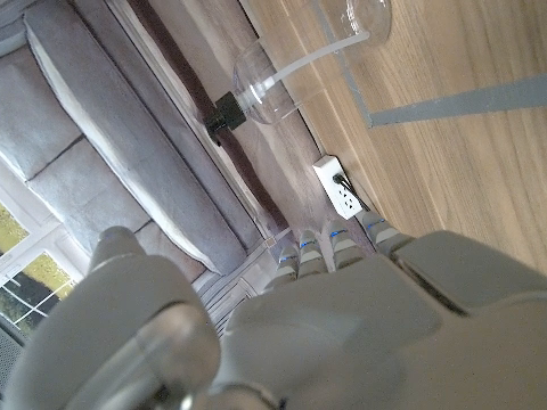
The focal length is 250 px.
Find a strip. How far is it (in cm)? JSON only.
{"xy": [339, 189], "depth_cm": 59.8}
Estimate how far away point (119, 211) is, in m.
0.522
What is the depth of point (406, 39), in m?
0.224
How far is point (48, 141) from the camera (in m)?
0.469
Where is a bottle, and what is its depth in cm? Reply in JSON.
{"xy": [280, 83], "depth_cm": 23.8}
